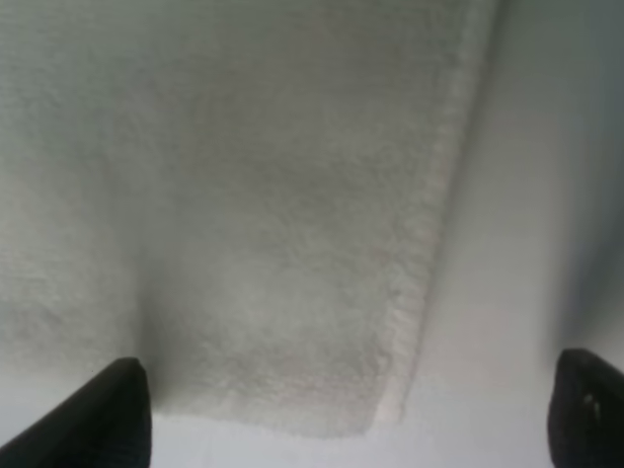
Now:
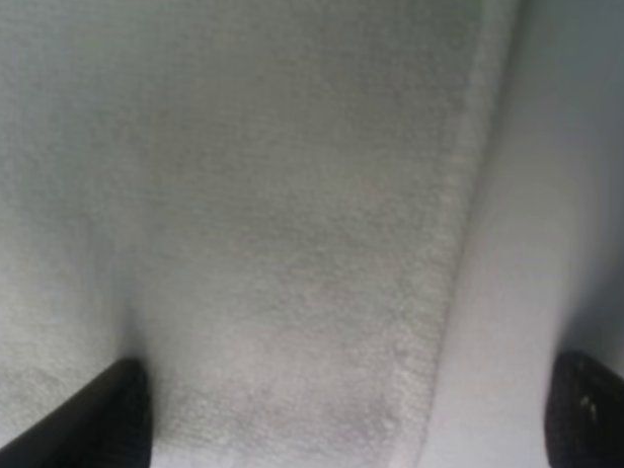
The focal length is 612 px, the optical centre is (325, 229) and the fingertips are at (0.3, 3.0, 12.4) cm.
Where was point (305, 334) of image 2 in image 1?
[303, 272]
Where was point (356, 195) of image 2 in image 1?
[354, 141]
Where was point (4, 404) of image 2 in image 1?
[8, 342]
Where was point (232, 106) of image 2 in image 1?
[243, 56]
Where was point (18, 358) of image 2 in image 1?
[26, 294]
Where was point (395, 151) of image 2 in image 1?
[392, 100]
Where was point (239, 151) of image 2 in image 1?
[247, 97]
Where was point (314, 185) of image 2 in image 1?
[316, 132]
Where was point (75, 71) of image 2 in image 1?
[97, 21]
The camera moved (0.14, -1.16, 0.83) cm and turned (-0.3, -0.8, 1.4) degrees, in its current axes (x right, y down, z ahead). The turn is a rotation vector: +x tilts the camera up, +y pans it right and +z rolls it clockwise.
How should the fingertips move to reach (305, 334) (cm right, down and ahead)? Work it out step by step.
Match in image 1: (303, 272)
Lens distortion: small
With the camera's turn undone = (303, 272) rotated by (0.3, 0.8, -1.4) degrees = (313, 269)
Disparity in y = 269 - 334 = -65 px
Pixels from centre = 269 - 229 = 40 px
Depth = (focal length * move down - pixels from centre * move ahead) / disparity = (612 * (-1.16) - 40 * 0.83) / (-65) = (-709.92 - 33.2) / (-65) = -743.12 / (-65) = 11.4 cm
Right of the camera = (x - centre x) * depth / focal length = (305 - 325) * 11.4 / 612 = -0.4 cm
Down from the camera = (y - centre y) * depth / focal length = (334 - 229) * 11.4 / 612 = 2.0 cm
Offset = (right, down, depth) - fingertips = (-0.4, 2.0, 11.4) - (0.3, 3.0, 12.4) = (-0.7, -1.0, -1.0) cm
Between the fingers? maybe
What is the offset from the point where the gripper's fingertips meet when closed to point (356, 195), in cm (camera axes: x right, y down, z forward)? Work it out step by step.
Match in image 1: (354, 141)
Lens distortion: small
With the camera's turn undone = (354, 141) rotated by (0.3, 0.8, -1.4) degrees = (360, 137)
Disparity in y = 137 - 195 = -58 px
Pixels from centre = 137 - 229 = -92 px
Depth = (focal length * move down - pixels from centre * move ahead) / disparity = (612 * (-1.16) - (-92) * 0.83) / (-58) = (-709.92 - (-76.36)) / (-58) = -633.56 / (-58) = 10.9 cm
Right of the camera = (x - centre x) * depth / focal length = (356 - 325) * 10.9 / 612 = 0.6 cm
Down from the camera = (y - centre y) * depth / focal length = (195 - 229) * 10.9 / 612 = -0.6 cm
Offset = (right, down, depth) - fingertips = (0.6, -0.6, 10.9) - (0.3, 3.0, 12.4) = (0.3, -3.6, -1.5) cm
Between the fingers? no
